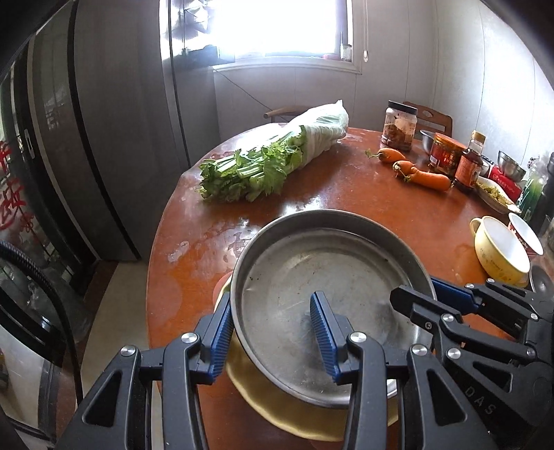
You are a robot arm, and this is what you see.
Comparing how far the fridge at column 114, row 121 and the round steel pan at column 332, row 273 are from the camera, the farther is the fridge.
The spot at pixel column 194, row 311 has a depth from the camera of 6.6 inches.
For the spot at pixel column 378, row 109 versus the spot at pixel column 218, row 252, closer to the camera is the spot at pixel column 218, row 252.
The image puts the spot at pixel column 348, row 281 at a depth of 5.7 inches.
In this image, the depth of the spot at pixel column 316, row 259 is roughly 6.1 inches.
As for the spot at pixel column 147, row 345 and the spot at pixel column 113, row 141, the farther away is the spot at pixel column 147, row 345.
